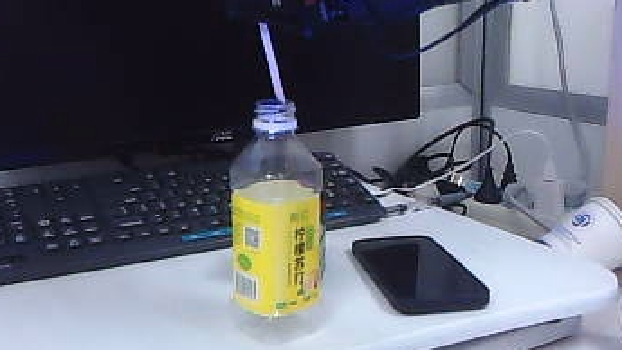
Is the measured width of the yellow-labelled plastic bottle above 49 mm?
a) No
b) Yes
b

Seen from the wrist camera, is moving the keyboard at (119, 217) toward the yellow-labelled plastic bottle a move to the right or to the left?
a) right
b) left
a

